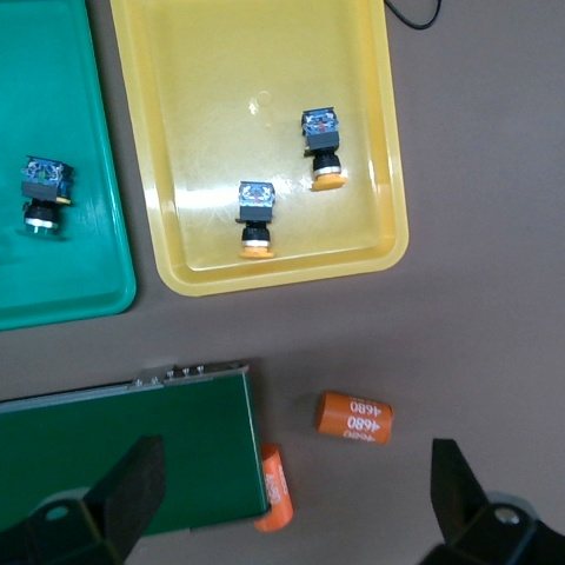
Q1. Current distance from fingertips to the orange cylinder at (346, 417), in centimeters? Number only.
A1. 33.8

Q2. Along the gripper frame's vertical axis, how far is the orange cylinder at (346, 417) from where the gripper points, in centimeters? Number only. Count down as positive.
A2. 12.0

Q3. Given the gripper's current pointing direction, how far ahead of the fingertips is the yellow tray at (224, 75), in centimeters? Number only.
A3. 34.1

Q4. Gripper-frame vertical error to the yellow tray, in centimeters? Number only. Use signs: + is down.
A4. -24.0

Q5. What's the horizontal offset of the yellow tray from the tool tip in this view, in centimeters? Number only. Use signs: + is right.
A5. -9.9

